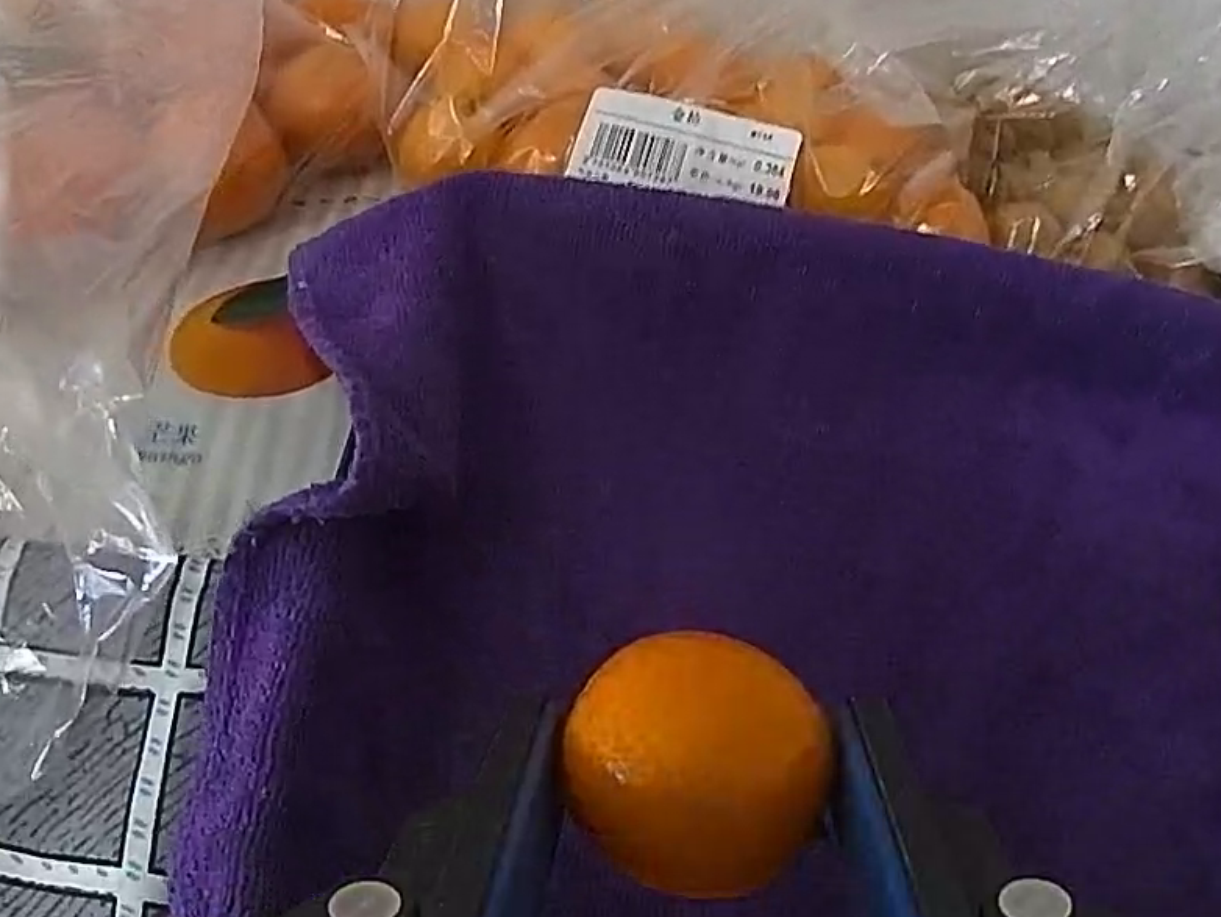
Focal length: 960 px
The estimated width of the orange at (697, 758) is 32 millimetres.
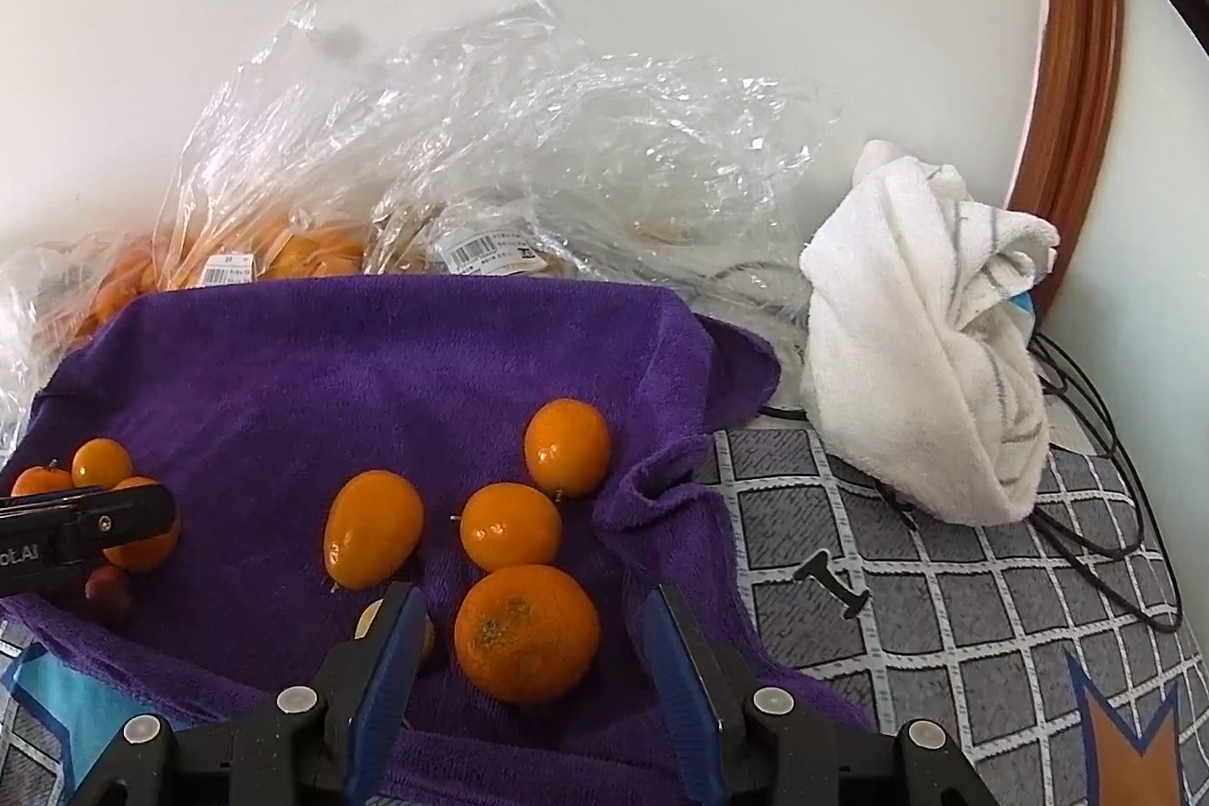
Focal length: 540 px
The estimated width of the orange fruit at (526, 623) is 41 millimetres.
